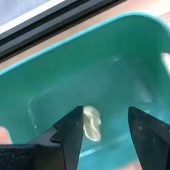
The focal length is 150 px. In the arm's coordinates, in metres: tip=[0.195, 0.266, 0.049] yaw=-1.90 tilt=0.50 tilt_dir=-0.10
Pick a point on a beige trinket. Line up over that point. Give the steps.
Beige trinket: pixel (91, 123)
Going straight down, the gripper lands at: (108, 111)
Error right in the image ≈ -0.017 m
Error up in the image ≈ -0.012 m
Image right, in the arm's axes = (cos(yaw), sin(yaw)) = (cos(-1.90), sin(-1.90)) = (-0.323, -0.946)
Image up, in the arm's axes = (-sin(yaw), cos(yaw)) = (0.946, -0.323)
Move = error right × image right + error up × image up = -0.017 × (-0.323, -0.946) + (-0.012) × (0.946, -0.323) = (-0.006, 0.020) m
New position = tip + move = (0.195, 0.266) + (-0.006, 0.020) = (0.189, 0.286) m
Length of the move = √((-0.006)² + 0.020²) = 0.021 m
Lined up to begin with (within 0.02 m)? 0.021 ≥ 0.02, so no
